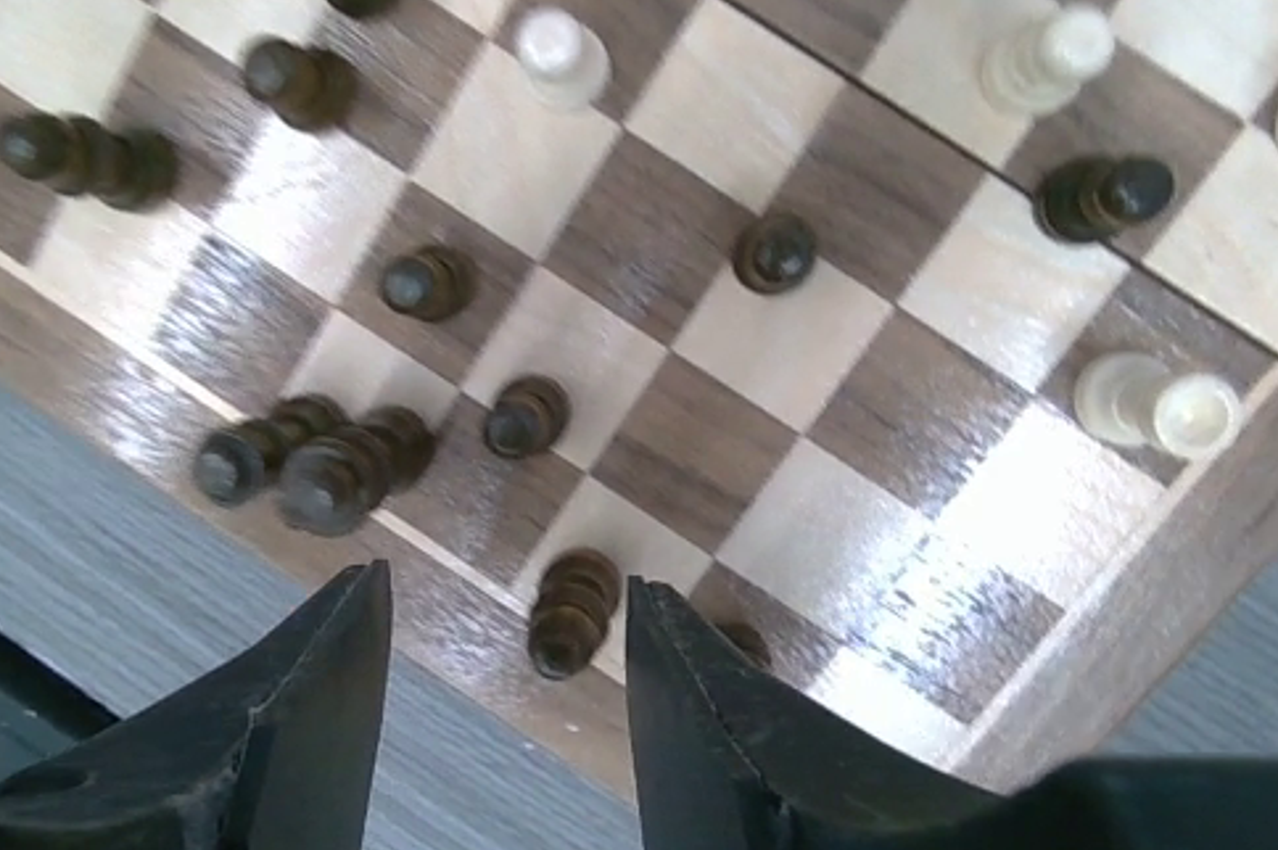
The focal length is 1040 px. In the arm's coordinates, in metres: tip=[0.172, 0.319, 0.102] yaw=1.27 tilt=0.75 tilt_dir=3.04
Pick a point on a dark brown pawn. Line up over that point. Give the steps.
Dark brown pawn: at (579, 595)
Where the gripper would land: (561, 523)
Offset right in the image ≈ 0.006 m
Offset up in the image ≈ -0.010 m
Image right, in the arm's axes = (cos(yaw), sin(yaw)) = (cos(1.27), sin(1.27)) = (0.296, 0.955)
Image up, in the arm's axes = (-sin(yaw), cos(yaw)) = (-0.955, 0.296)
Move = offset right × image right + offset up × image up = 0.006 × (0.296, 0.955) + (-0.010) × (-0.955, 0.296) = (0.011, 0.003) m
New position = tip + move = (0.172, 0.319) + (0.011, 0.003) = (0.183, 0.322) m
Distance to move = √(0.011² + 0.003²) = 0.011 m
Lined up before moving (within 0.02 m)? 0.011 < 0.02, so yes
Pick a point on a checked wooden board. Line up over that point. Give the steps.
Checked wooden board: at (854, 463)
Where the gripper would land: (561, 523)
Offset right in the image ≈ 0.056 m
Offset up in the image ≈ 0.014 m
Image right, in the arm's axes = (cos(yaw), sin(yaw)) = (cos(1.27), sin(1.27)) = (0.296, 0.955)
Image up, in the arm's axes = (-sin(yaw), cos(yaw)) = (-0.955, 0.296)
Move = offset right × image right + offset up × image up = 0.056 × (0.296, 0.955) + 0.014 × (-0.955, 0.296) = (0.003, 0.058) m
New position = tip + move = (0.172, 0.319) + (0.003, 0.058) = (0.175, 0.377) m
Distance to move = √(0.003² + 0.058²) = 0.058 m
Lined up before moving (within 0.02 m)? 0.058 ≥ 0.02, so no
